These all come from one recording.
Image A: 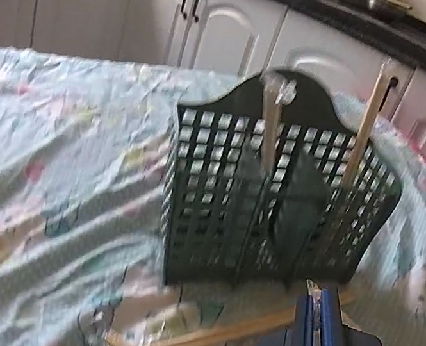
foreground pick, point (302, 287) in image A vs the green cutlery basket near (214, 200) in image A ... The green cutlery basket near (214, 200) in image A
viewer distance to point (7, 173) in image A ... 0.359 meters
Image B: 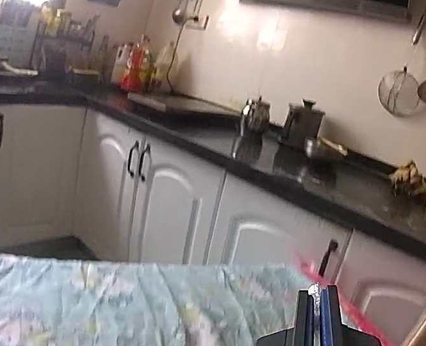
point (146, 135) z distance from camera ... 1.312 meters
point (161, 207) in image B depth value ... 1.282 meters
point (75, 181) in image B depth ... 1.664 meters
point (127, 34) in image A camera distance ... 1.594 meters
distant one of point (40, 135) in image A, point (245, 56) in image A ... Point (245, 56) in image A
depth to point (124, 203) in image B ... 1.432 meters
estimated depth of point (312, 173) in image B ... 1.047 meters
